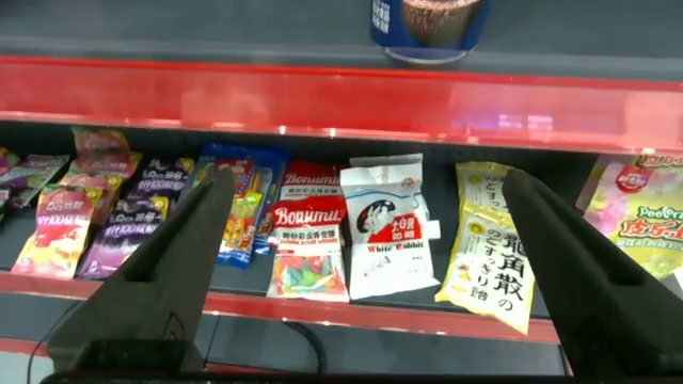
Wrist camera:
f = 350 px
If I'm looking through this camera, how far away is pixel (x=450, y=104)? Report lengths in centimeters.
20.3
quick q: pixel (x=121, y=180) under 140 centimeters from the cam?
yep
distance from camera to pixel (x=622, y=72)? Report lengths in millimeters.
188
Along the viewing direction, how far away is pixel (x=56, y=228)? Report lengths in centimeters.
60.8
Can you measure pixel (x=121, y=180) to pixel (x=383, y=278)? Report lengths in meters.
0.524
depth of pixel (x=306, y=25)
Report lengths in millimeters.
227
